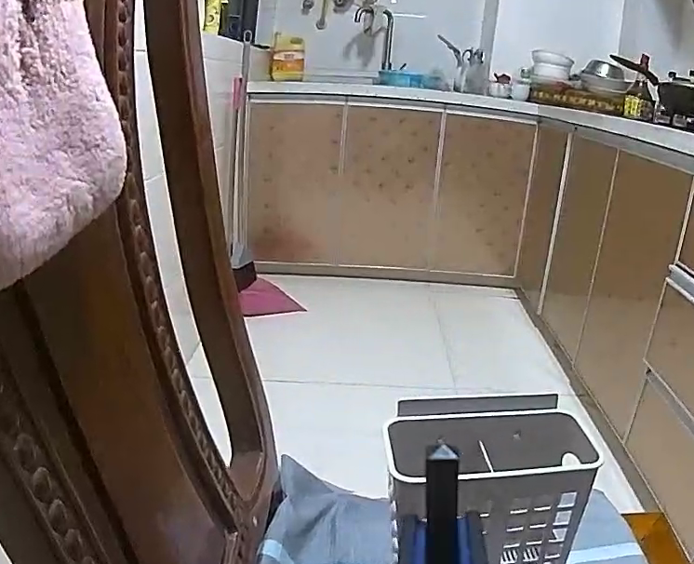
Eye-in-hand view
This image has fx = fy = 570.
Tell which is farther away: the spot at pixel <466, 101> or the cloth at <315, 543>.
The spot at pixel <466, 101>, by depth.
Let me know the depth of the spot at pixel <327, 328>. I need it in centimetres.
Roughly 192.7 cm.
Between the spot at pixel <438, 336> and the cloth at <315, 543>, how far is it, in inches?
approx 57.8 in
